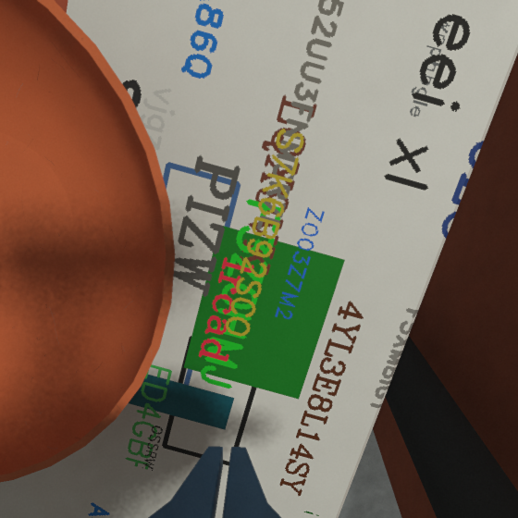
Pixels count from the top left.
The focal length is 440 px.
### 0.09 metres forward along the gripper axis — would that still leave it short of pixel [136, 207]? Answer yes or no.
No.

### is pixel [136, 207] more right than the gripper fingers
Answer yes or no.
No.

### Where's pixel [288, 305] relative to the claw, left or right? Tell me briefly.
Looks like right.

